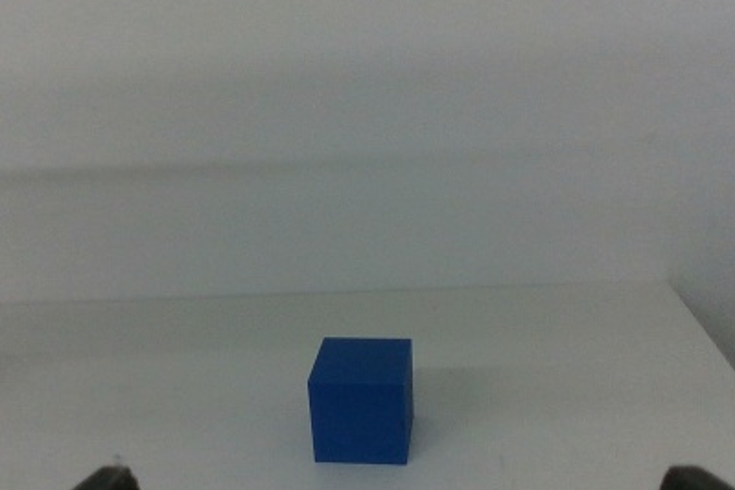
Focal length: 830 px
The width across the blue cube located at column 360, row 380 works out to 5.2 centimeters.
